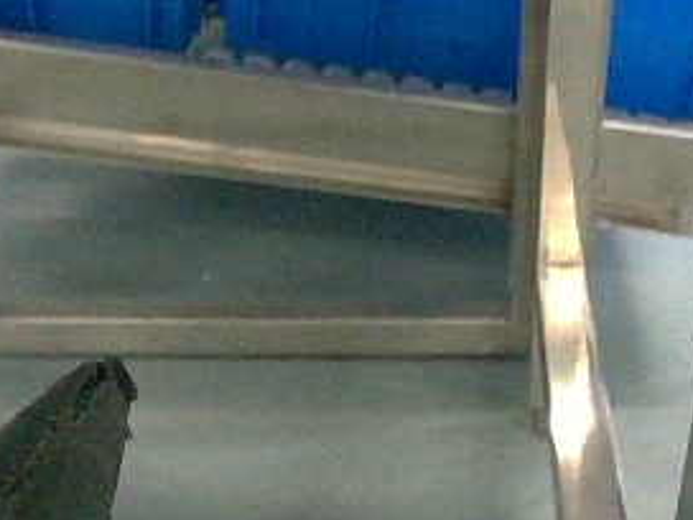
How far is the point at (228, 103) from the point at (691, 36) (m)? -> 0.403 m.
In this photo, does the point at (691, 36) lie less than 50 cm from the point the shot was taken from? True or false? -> False.
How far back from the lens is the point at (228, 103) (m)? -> 0.874 m.
